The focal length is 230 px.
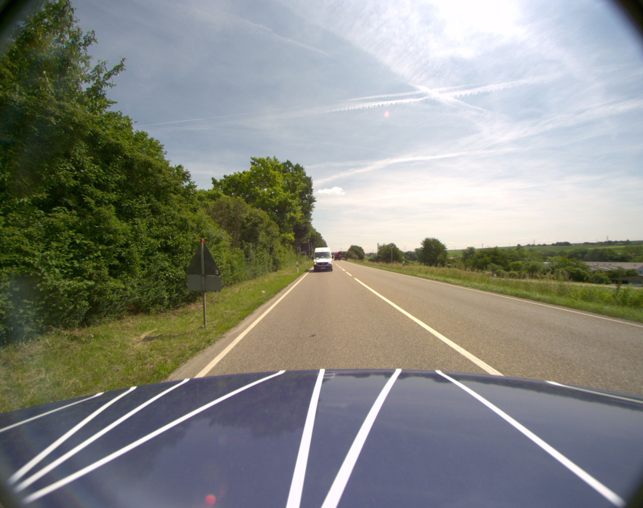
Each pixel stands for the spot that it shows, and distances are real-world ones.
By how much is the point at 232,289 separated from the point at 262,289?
1.63 metres

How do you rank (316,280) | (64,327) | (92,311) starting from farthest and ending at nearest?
(316,280) → (92,311) → (64,327)

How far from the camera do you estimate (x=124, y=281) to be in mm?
6096

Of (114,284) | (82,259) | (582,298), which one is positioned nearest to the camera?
(82,259)

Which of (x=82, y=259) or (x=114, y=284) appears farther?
(x=114, y=284)

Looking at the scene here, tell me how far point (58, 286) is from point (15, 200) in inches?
68.2

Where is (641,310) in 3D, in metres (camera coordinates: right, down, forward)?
(9.30, 1.58, 6.59)

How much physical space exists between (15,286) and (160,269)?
349 cm

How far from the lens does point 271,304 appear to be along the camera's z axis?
8288mm

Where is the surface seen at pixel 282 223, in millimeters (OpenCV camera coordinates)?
(-7143, -5853, 39619)

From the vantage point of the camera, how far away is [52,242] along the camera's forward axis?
4412 millimetres

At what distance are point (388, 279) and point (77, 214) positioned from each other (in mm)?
14557

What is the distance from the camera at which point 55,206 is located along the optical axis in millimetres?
4741

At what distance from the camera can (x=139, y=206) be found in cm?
670

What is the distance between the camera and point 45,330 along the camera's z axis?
14.2ft

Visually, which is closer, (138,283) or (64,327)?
(64,327)

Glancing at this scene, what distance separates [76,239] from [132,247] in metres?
1.40

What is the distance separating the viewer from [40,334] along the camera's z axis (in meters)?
4.18

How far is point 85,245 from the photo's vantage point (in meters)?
5.15

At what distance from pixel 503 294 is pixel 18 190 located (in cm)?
1454

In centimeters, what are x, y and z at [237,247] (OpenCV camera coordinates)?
(-584, -63, 1539)

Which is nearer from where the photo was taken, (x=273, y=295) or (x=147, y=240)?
(x=147, y=240)

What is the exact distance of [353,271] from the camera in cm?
2300
